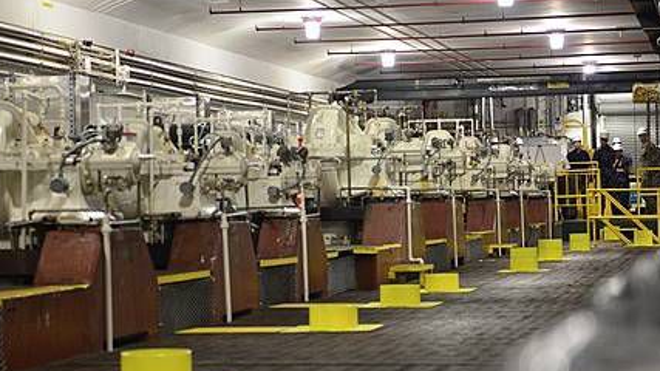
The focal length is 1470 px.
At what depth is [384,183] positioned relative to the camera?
1658 centimetres

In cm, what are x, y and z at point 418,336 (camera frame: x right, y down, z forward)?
(55, 94, 916)

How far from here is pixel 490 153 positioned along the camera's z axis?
21521 mm

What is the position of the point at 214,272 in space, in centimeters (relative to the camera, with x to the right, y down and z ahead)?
(-88, 66, 1110)

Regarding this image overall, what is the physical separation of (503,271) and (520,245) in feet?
20.8

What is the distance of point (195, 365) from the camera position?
8021mm

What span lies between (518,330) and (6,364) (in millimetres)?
3290

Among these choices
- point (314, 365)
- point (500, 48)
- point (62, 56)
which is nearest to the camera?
point (314, 365)

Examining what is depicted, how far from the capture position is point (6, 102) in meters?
9.76

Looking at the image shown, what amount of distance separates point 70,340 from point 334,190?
7.66m

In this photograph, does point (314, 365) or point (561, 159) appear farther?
point (561, 159)

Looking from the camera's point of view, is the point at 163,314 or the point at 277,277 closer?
the point at 163,314

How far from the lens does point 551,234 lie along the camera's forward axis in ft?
83.1

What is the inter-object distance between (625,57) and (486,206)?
28.7 feet

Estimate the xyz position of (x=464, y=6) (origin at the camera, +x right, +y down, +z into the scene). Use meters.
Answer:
(1.97, -2.61, 21.54)

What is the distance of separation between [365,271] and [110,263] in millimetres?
5728

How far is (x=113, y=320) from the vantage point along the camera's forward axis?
30.7ft

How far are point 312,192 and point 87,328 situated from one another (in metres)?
6.87

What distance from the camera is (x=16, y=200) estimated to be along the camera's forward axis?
9907mm

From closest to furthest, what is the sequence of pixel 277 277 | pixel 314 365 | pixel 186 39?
1. pixel 314 365
2. pixel 277 277
3. pixel 186 39

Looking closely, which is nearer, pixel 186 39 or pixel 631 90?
pixel 186 39

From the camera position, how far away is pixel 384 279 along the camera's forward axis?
14.8 meters

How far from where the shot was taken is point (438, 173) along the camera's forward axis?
1881cm
